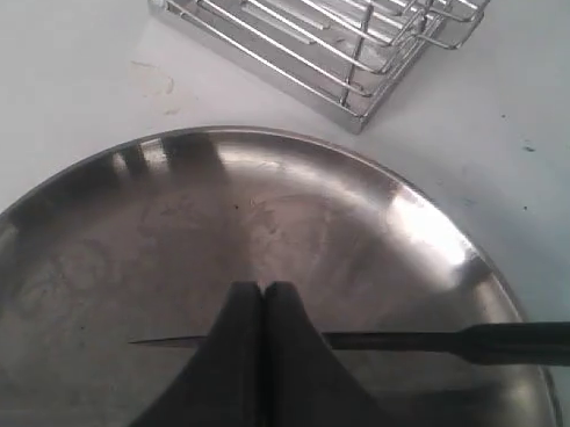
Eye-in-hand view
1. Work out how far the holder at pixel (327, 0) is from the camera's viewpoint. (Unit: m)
Its depth is about 0.362 m.
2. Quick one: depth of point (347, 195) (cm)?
Roughly 27.5 cm.
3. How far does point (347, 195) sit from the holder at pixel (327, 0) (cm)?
Looks like 15.5 cm.
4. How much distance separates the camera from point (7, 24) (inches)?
Its depth is about 13.8 in.
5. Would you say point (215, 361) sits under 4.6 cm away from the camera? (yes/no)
No.
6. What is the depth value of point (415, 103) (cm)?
Point (415, 103) sits about 32.2 cm away.
